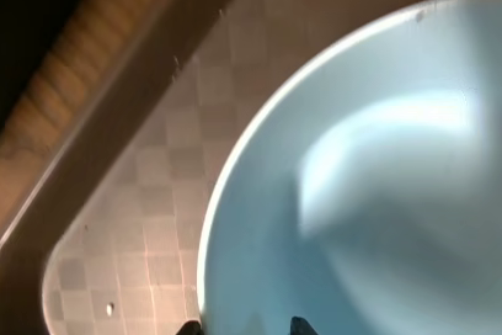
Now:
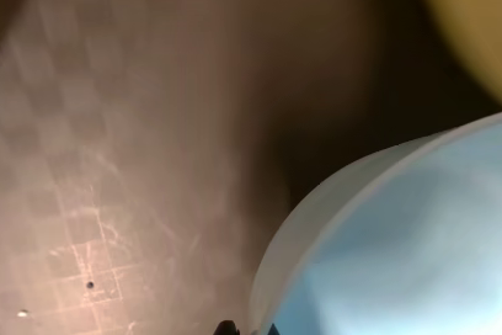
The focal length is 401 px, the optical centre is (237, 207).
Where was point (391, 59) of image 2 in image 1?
out of view
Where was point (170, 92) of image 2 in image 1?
hidden
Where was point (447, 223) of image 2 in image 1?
out of view
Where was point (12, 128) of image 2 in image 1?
[177, 149]
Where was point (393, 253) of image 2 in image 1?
out of view
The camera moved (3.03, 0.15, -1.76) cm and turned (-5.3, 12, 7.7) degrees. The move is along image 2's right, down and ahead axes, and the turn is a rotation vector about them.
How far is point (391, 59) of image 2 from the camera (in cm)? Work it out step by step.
In image 1: out of view, so can't triangulate
Depth by eye ≈ 14.5 cm
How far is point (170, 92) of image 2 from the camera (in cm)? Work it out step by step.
In image 1: hidden, so can't triangulate
Depth by eye ≈ 14.4 cm
